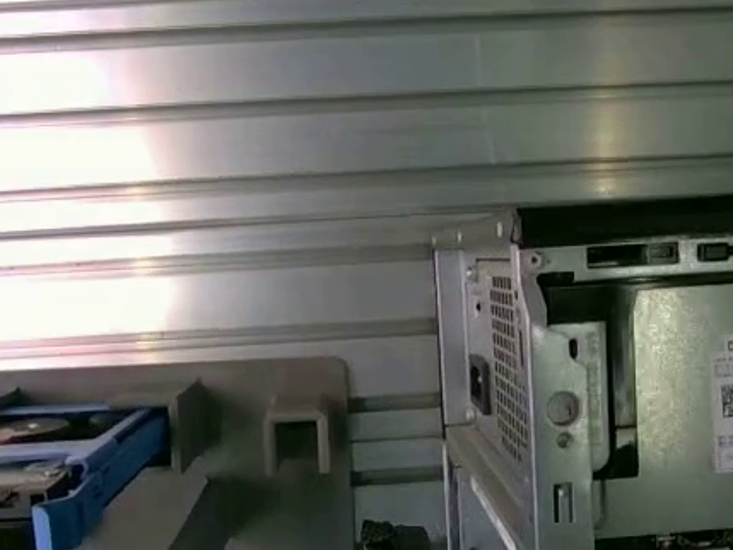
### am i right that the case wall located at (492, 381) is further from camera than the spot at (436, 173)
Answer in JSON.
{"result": false}

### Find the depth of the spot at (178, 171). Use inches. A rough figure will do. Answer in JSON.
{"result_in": 14}

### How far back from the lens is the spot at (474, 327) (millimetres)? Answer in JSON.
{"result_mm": 334}

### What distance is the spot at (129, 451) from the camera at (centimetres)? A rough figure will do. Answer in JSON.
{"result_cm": 26}

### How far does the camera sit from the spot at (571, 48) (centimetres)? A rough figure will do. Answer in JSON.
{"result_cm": 36}

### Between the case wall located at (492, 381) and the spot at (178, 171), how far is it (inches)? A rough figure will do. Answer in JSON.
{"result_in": 8}

